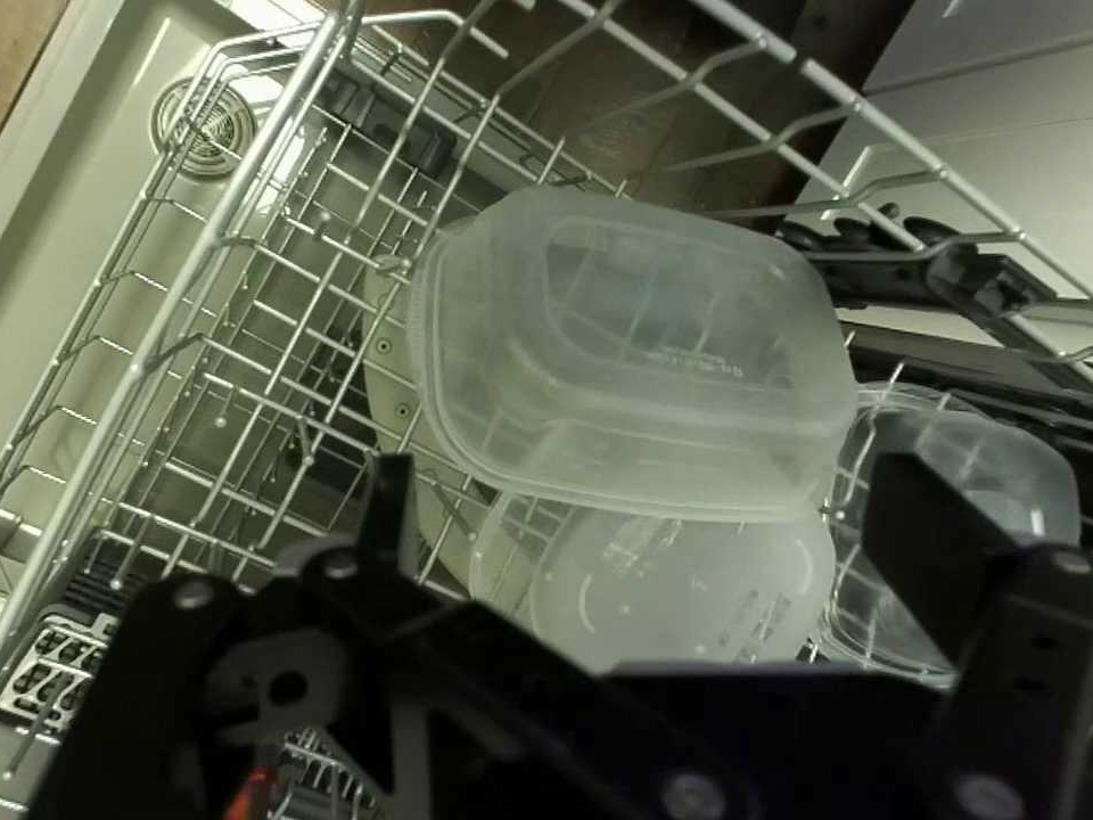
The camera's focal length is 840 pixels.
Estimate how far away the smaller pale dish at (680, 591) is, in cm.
40.8
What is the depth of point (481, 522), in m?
0.444
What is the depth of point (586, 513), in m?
0.370
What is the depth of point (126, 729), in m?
0.085
